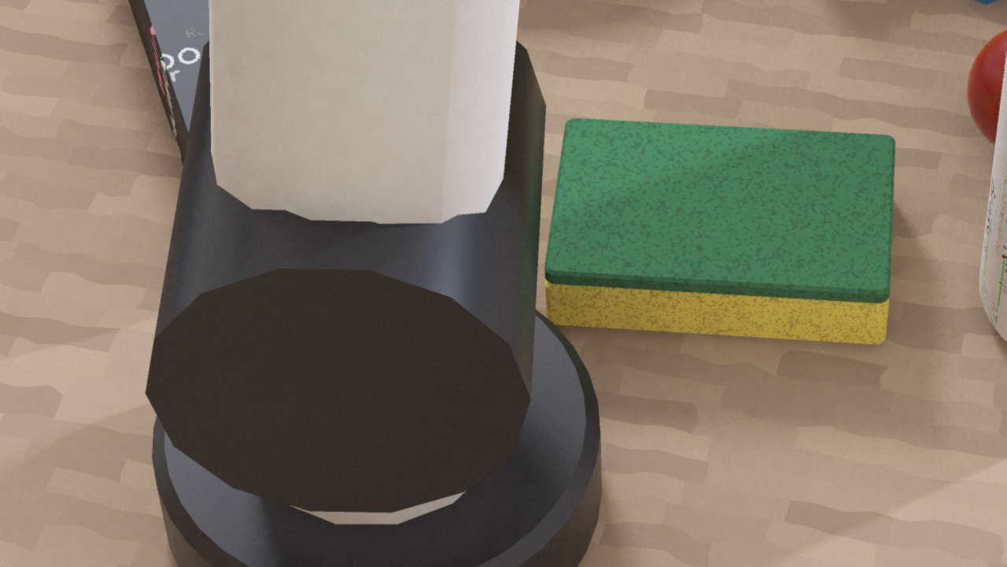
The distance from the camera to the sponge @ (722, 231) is 87 centimeters.
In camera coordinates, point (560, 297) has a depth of 86 centimeters.
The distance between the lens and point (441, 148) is 68 centimeters.
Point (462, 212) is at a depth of 71 centimeters.
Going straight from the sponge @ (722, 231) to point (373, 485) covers 17 centimeters.
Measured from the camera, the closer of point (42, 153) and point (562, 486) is point (562, 486).
